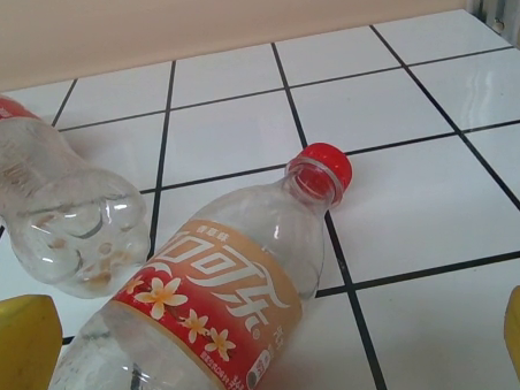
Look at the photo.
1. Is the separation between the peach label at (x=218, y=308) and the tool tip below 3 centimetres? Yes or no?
no
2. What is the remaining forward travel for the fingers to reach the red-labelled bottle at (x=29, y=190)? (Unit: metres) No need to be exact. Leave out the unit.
0.13
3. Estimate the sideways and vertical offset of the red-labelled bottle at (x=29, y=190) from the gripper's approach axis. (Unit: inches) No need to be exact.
left 5, down 2
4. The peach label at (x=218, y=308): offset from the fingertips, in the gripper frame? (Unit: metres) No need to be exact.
left 0.02, down 0.04, forward 0.04
